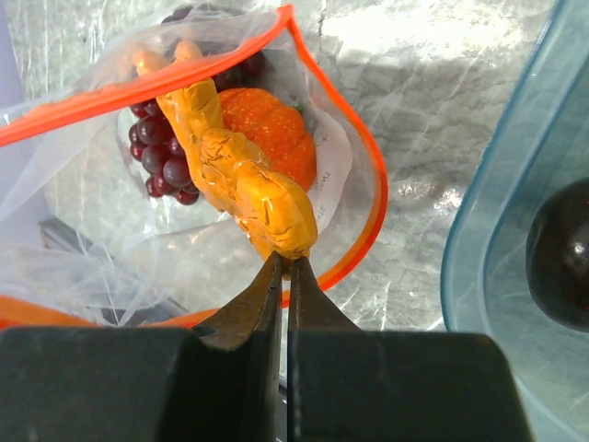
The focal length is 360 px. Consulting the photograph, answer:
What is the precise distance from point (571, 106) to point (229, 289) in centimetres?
29.8

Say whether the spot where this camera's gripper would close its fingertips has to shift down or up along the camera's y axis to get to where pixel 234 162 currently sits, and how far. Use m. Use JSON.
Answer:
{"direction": "up", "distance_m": 0.041}

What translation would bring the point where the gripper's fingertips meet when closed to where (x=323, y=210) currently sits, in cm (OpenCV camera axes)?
(2.0, -2.4, 9.3)

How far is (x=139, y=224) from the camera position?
1.390ft

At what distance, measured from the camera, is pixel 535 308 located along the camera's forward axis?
0.633 ft

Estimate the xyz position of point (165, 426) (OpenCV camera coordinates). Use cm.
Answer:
(-1.1, 1.7, 3.0)

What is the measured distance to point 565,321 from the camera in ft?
0.451

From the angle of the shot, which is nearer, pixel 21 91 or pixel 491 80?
pixel 491 80

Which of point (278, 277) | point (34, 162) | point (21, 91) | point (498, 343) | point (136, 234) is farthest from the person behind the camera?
point (34, 162)

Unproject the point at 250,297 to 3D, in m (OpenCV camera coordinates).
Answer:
(-0.014, 0.021, 0.097)

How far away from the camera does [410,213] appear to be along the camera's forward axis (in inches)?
8.64

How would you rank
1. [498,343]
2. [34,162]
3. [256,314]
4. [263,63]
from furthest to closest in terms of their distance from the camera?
[34,162] → [263,63] → [498,343] → [256,314]

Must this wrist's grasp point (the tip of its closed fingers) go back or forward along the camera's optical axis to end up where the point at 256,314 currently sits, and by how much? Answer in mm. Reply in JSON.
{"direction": "back", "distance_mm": 63}

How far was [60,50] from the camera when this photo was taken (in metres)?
0.415

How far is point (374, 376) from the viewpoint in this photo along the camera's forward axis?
31mm

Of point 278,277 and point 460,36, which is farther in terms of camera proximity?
point 460,36

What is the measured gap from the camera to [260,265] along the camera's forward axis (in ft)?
1.037

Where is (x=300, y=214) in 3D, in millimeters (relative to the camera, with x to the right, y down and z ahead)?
(0, -2, 131)

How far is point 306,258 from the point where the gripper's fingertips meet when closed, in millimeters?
12

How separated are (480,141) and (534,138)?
0.080 m

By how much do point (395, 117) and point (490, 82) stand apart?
5.1 cm

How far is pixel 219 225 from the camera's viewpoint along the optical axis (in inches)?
13.15

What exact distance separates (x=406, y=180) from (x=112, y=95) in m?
0.161

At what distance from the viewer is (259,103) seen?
0.207 m

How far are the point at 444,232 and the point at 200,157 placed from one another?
0.468 feet

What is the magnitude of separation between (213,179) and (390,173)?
11.1 centimetres

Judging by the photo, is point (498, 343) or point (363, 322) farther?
point (363, 322)
